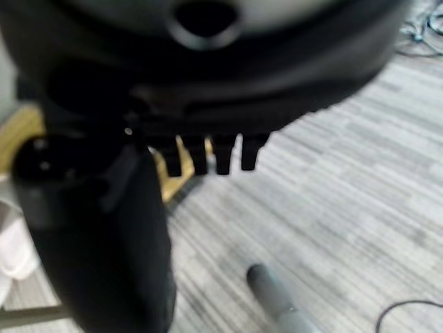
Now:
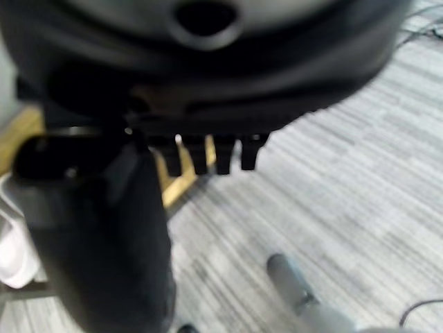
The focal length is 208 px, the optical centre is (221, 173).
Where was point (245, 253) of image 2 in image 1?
[225, 266]
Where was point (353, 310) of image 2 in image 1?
[331, 316]
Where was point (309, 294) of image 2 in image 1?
[288, 303]
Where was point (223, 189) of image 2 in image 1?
[202, 203]
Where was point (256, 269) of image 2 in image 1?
[237, 281]
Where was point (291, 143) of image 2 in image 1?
[264, 155]
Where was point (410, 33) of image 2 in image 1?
hidden
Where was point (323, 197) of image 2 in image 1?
[297, 205]
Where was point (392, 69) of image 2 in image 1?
hidden
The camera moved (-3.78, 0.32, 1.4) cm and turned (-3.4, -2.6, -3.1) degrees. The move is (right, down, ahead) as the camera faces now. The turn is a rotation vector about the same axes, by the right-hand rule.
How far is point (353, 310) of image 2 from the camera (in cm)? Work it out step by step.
Same point in image 1: (331, 316)
Lens distortion: small
Without the rotation = (331, 316) rotated by (3.4, 2.6, 3.1) degrees = (331, 307)
Parallax in x = 331 - 353 = -22 px
Pixels from centre = 331 - 221 = 110 px
Depth = (focal length * move right - pixels from centre * move ahead) / parallax = (208 * (-3.78) - 110 * 1.4) / (-22) = (-786.24 - 154) / (-22) = -940.24 / (-22) = 42.7 cm
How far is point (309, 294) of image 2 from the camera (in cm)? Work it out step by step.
Same point in image 1: (288, 303)
Lens distortion: small
Without the rotation = (288, 303) rotated by (3.4, 2.6, 3.1) degrees = (289, 292)
Parallax in x = 289 - 309 = -20 px
Pixels from centre = 289 - 221 = 68 px
Depth = (focal length * move right - pixels from centre * move ahead) / parallax = (208 * (-3.78) - 68 * 1.4) / (-20) = (-786.24 - 95.2) / (-20) = -881.44 / (-20) = 44.1 cm
